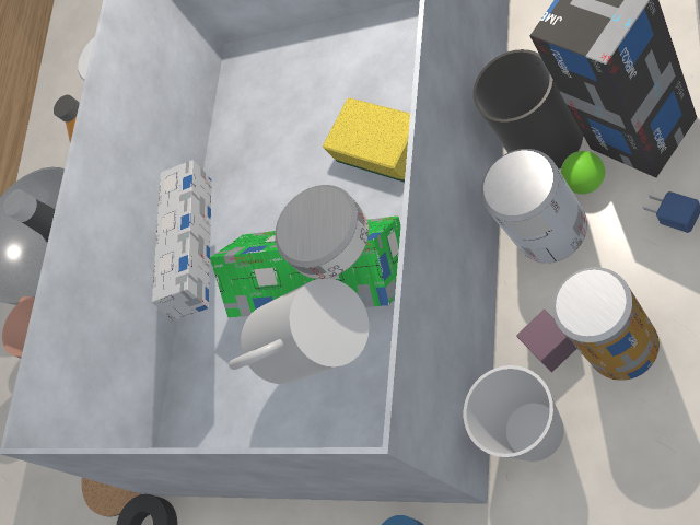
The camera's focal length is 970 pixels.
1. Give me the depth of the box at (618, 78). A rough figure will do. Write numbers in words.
Eighty centimetres.
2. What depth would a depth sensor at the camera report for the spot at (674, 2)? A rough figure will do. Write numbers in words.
One hundred one centimetres.
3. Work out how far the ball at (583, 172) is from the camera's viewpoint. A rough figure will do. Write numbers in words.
Ninety-four centimetres.
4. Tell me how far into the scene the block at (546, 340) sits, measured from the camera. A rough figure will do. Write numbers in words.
Ninety centimetres.
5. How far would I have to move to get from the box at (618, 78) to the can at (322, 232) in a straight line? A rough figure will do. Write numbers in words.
Twenty-nine centimetres.
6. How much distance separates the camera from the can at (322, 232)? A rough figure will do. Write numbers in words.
Eighty-nine centimetres.
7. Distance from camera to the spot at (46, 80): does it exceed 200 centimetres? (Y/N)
N.
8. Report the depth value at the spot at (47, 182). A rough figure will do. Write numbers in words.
One hundred twenty-nine centimetres.
